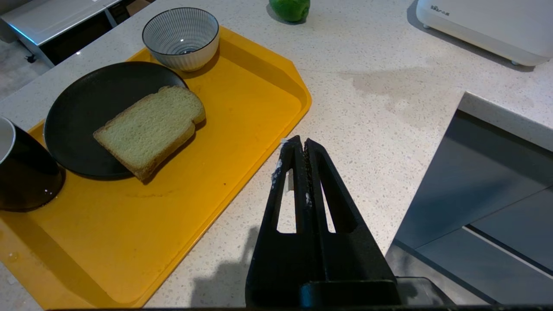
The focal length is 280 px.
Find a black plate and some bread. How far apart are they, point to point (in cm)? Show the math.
Black plate: pixel (110, 89), depth ≈ 43.4 cm
Bread: pixel (143, 135), depth ≈ 36.6 cm
Difference across the image ≈ 11.2 cm
Depth difference = 43.4 - 36.6 = 6.8 cm
Total distance = sqrt(difference across the image^2 + depth difference^2) = sqrt(11.2^2 + 6.8^2) = 13.1 cm
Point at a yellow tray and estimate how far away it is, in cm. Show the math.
Position in the image: (95, 249)
Edge pixels: (30, 292), (296, 71)
Size in the image = sqrt((296 - 30)^2 + (292 - 71)^2) = 346 px
True size ≈ 42.0 cm
Depth = focal length * true size / size in the image = 280 * 42.0 / 346 = 34.0 cm
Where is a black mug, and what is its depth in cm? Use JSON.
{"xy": [31, 176], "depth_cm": 31.9}
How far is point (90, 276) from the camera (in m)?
0.315
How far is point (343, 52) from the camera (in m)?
0.504
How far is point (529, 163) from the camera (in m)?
0.504
